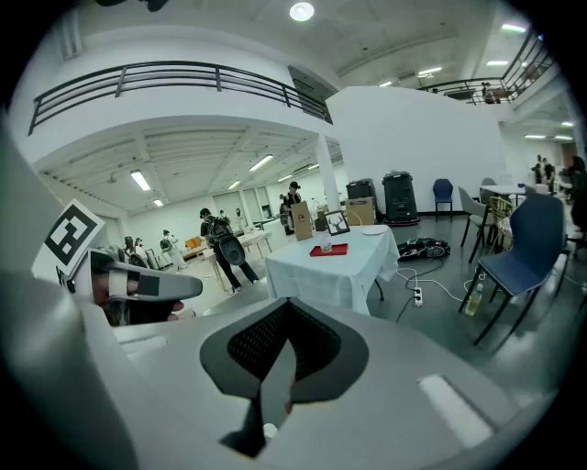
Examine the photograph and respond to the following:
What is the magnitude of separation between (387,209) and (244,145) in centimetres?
329.5

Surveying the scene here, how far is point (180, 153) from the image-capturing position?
7.148ft

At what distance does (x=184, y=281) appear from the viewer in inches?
5.15

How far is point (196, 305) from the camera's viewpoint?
192.8cm

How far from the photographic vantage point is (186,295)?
12.6cm

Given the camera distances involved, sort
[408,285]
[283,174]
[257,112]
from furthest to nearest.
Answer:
[283,174] > [257,112] > [408,285]

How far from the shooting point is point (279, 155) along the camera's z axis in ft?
14.172

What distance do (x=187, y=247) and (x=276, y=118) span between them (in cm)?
566.0

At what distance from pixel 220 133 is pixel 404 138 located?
146.96 inches

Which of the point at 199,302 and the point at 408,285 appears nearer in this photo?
the point at 408,285

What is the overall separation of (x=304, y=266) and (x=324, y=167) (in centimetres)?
299.3

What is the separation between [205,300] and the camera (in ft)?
6.633

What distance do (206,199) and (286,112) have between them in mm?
4959

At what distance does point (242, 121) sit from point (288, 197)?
182.8 cm

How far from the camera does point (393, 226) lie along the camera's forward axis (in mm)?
2495

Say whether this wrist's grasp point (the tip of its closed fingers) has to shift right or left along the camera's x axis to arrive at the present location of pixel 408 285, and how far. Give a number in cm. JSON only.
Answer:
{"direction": "right", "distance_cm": 106.7}

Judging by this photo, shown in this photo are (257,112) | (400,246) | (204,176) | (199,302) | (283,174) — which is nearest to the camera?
(400,246)

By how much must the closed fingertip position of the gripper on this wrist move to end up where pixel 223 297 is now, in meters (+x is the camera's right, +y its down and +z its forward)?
(-1.138, 1.037, 1.931)

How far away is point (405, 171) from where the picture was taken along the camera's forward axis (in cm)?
234.3

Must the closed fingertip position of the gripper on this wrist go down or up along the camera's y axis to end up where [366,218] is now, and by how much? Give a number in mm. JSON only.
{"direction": "up", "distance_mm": 326}

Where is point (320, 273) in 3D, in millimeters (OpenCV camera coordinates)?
(119, 173, 567)

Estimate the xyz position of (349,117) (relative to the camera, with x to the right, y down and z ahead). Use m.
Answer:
(1.438, -2.884, 2.736)

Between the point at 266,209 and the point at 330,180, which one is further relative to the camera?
the point at 266,209

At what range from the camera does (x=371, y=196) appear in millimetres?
2531

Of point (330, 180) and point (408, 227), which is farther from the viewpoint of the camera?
point (330, 180)

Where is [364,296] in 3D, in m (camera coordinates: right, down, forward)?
(0.282, 0.253, 0.478)

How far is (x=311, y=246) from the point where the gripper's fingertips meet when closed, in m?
0.783
